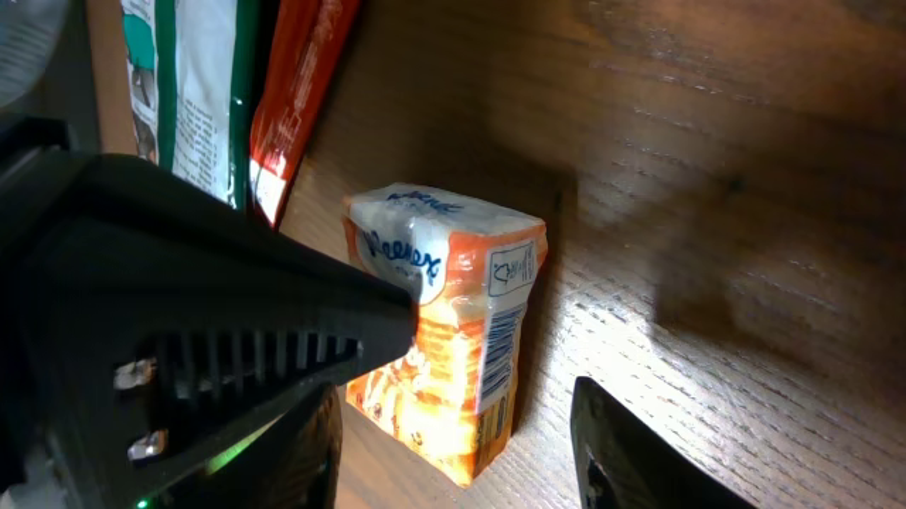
The barcode is positioned to the gripper's right.
The picture puts the barcode at a depth of eleven centimetres.
